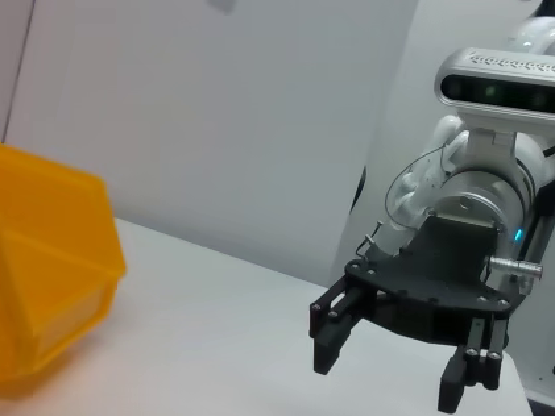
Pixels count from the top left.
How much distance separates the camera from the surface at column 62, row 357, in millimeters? 563 mm
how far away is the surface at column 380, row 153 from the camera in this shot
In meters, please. 2.623 m
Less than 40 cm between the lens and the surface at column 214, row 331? No
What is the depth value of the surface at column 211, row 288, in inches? 30.2 in
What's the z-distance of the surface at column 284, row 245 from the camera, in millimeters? 915 mm
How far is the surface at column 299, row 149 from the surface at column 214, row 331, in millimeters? 281 mm
